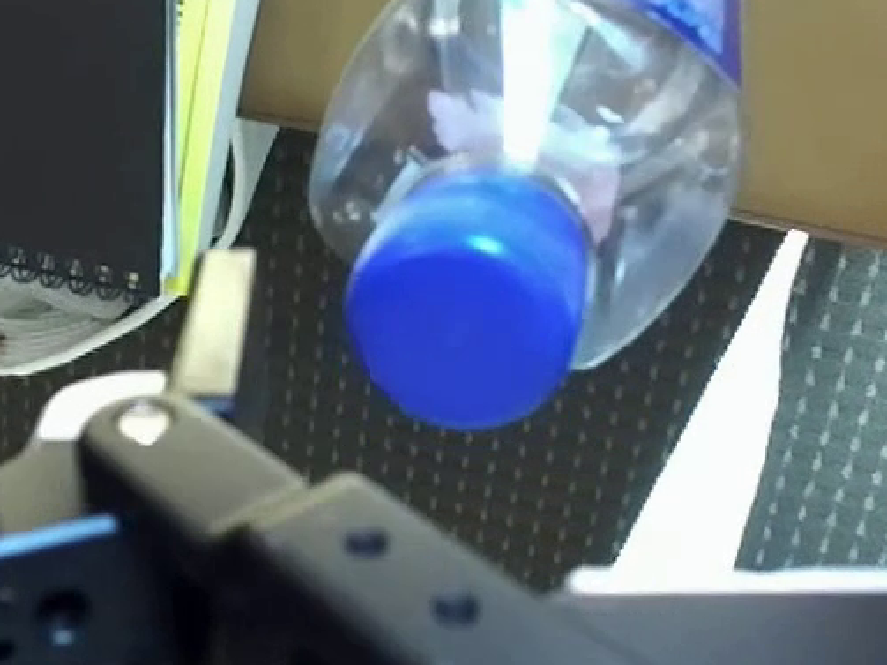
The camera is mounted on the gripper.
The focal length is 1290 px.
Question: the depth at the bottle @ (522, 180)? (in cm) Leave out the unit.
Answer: 18.2

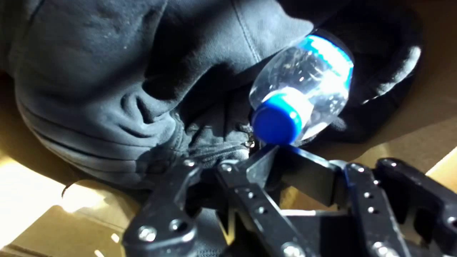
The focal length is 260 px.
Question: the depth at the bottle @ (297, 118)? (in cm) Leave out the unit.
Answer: 15.1

